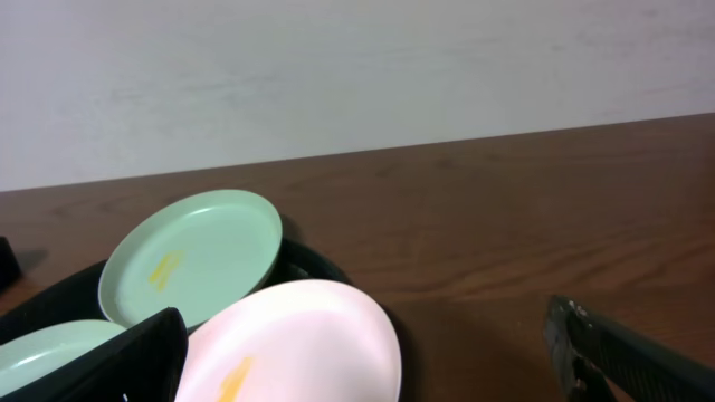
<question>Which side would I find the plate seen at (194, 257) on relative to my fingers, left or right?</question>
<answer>left</answer>
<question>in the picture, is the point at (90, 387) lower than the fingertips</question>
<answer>yes</answer>
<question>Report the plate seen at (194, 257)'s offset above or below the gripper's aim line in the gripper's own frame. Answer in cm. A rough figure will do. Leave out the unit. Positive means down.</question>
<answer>15</answer>
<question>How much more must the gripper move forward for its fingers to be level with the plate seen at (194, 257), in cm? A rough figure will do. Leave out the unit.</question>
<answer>25</answer>
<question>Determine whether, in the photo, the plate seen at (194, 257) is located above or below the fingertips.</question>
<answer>above</answer>
